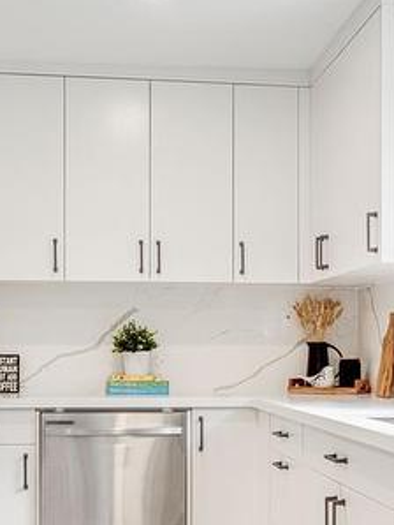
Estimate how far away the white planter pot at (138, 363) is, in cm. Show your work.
Edge pixels: (121, 363), (152, 363)
True size ≈ 14.4 cm
Size in the image = 152 - 121 = 31 px
Focal length ≈ 1020 px
Distance from the camera = focal length * true size / size in the image = 1020 * 14.4 / 31 = 473.8 cm
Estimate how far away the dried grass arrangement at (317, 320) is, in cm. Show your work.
Edge pixels: (292, 311), (343, 311)
True size ≈ 24.9 cm
Size in the image = 343 - 292 = 51 px
Distance from the camera = focal length * true size / size in the image = 1020 * 24.9 / 51 = 498.0 cm
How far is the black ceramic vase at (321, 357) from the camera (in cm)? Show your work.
Edge pixels: (312, 341), (312, 377)
True size ≈ 17.2 cm
Size in the image = 377 - 341 = 36 px
Distance from the camera = focal length * true size / size in the image = 1020 * 17.2 / 36 = 487.3 cm
